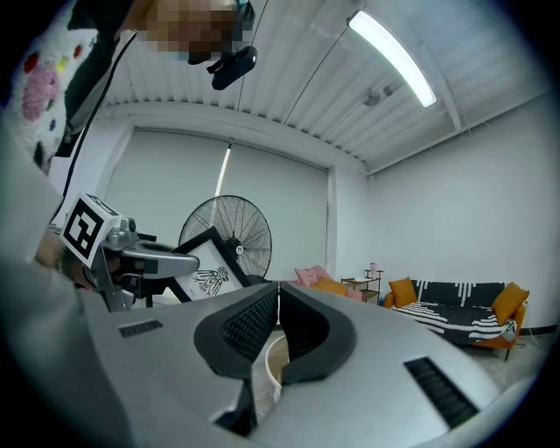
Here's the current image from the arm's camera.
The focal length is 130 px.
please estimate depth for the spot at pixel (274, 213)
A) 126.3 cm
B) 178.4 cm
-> B) 178.4 cm
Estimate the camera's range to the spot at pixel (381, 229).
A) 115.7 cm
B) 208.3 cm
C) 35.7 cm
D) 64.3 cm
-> B) 208.3 cm
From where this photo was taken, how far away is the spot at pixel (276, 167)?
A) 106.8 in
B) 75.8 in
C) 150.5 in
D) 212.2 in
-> B) 75.8 in
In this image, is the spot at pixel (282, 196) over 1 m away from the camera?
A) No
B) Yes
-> B) Yes
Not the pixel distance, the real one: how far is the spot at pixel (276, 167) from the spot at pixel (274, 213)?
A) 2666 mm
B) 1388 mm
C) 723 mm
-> C) 723 mm
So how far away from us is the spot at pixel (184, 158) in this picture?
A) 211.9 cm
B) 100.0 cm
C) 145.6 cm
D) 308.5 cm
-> C) 145.6 cm
